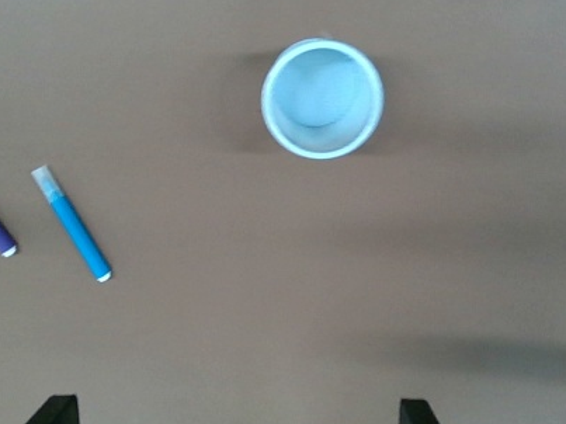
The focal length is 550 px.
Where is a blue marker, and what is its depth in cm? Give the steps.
Position in the image: (68, 215)
Edges: (39, 169), (107, 280)
Size in pixels = √((107 − 39)² + (280 − 169)²) = 130 px
True size ≈ 13.3 cm
Distance from the camera = focal length × true size ÷ size in pixels = 550 × 13.3 ÷ 130 = 56.3 cm
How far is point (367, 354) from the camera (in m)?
0.614
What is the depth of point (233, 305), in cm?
59.1
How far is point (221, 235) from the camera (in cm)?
56.1
